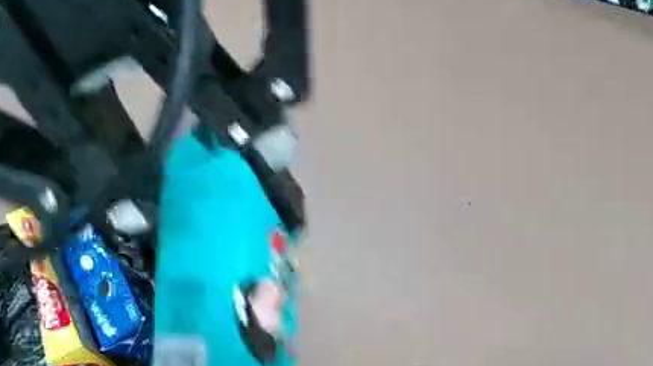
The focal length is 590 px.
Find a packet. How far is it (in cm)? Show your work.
Pixel: (220, 331)
Edge pixels: (153, 329), (291, 340)
Span in pixels = √((291 - 153)² + (340 - 329)²) = 138 px
Real span ≈ 4.1 cm
Depth = focal length · real span / span in pixels = 590 · 4.1 / 138 = 17.5 cm
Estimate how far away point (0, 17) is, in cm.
14.8
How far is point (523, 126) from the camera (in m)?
0.66
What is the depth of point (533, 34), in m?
0.70
